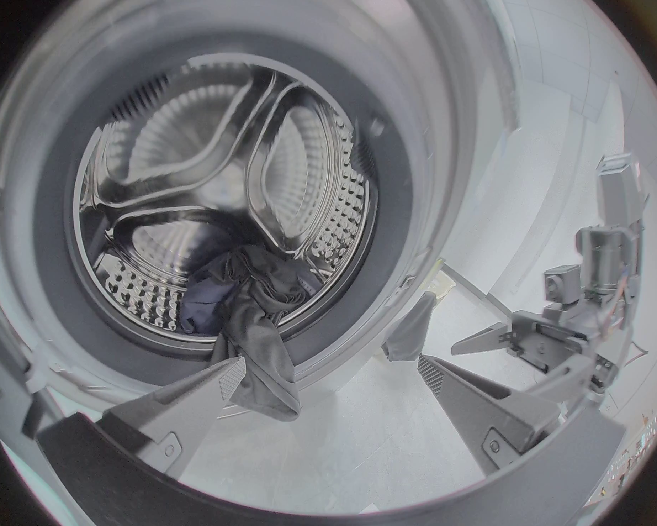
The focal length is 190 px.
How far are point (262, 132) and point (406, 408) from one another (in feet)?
2.864

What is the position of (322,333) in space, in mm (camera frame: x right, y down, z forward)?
(-8, 99, 249)

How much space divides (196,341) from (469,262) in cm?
248.8

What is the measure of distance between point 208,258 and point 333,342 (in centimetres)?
32.1

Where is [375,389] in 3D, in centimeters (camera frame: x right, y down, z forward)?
(16.3, 43.9, 55.1)

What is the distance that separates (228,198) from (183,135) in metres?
0.137

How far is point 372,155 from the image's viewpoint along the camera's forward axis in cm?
13.7

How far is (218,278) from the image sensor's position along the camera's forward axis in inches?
11.15

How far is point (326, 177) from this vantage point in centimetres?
41.6

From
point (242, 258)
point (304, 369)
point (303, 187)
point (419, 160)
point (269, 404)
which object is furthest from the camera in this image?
point (303, 187)

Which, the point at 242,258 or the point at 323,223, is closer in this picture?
the point at 242,258

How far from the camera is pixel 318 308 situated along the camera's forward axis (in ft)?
0.901

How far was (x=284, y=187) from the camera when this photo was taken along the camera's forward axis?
1.222 ft

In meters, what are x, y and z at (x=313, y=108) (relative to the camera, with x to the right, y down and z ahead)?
(-0.029, -0.312, 0.303)

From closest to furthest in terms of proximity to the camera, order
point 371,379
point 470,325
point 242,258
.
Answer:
1. point 242,258
2. point 371,379
3. point 470,325

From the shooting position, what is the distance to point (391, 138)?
101 millimetres

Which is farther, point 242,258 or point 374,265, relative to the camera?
point 242,258

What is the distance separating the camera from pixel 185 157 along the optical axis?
23.0cm

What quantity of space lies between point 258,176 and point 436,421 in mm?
932

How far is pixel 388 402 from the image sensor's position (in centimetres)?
52.0

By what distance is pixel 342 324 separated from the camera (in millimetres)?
241

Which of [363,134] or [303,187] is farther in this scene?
[303,187]

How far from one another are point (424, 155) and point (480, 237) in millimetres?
2337
